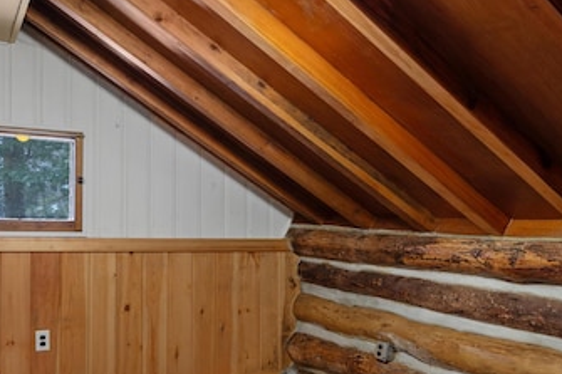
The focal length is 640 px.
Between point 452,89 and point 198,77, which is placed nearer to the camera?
point 452,89

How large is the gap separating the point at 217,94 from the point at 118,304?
5.42 ft

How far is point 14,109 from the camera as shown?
4.07 meters

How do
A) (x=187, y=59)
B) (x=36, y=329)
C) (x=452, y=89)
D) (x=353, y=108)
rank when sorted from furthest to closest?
(x=36, y=329)
(x=187, y=59)
(x=353, y=108)
(x=452, y=89)

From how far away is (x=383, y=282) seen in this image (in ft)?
12.9

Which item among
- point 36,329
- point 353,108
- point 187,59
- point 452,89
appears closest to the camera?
point 452,89

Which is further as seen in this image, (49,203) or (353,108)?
(49,203)

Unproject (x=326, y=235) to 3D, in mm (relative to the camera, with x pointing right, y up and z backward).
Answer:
(322, -347, -4530)

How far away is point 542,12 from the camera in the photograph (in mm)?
1742

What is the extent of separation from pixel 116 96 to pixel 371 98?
2168mm

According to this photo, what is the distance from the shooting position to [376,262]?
402 cm

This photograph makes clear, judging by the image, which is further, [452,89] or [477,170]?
[477,170]

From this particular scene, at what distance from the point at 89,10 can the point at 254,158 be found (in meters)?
1.45

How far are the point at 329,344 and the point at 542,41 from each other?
2905 mm

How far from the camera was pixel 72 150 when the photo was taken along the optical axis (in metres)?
4.25

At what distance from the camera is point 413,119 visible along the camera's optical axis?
2.77 meters

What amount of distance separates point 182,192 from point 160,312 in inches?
33.8

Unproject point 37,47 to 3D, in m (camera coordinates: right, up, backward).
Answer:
(-1.52, 0.86, -4.15)

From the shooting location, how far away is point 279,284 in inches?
194

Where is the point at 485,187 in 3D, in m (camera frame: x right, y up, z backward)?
(0.96, 0.00, -2.98)

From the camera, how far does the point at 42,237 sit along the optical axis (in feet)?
13.5

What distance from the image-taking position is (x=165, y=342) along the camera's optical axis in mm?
4451

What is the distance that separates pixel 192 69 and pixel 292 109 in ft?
2.02
